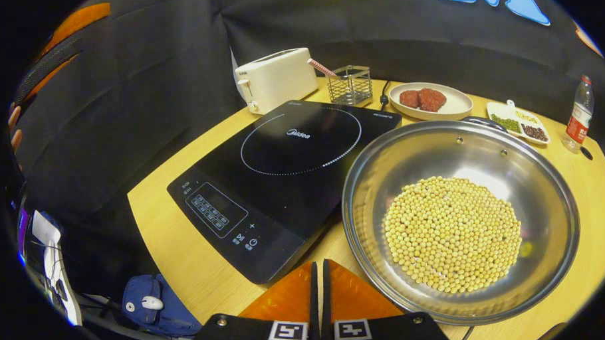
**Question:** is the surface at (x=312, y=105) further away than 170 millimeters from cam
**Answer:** Yes

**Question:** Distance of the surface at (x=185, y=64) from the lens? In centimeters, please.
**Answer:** 84.2 centimeters

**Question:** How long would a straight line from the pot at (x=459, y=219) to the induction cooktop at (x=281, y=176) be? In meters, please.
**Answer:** 0.228 meters

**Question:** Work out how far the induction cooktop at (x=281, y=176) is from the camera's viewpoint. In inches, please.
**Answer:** 10.7 inches

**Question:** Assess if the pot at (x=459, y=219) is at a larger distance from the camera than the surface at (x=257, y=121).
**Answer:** No

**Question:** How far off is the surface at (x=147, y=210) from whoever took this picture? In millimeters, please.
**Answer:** 358 millimeters

